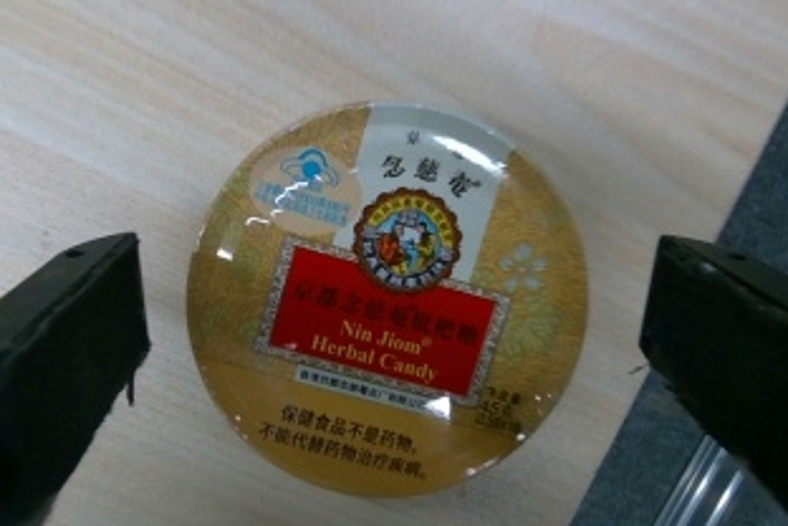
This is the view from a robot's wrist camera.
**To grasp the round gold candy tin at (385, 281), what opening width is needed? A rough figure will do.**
69 mm

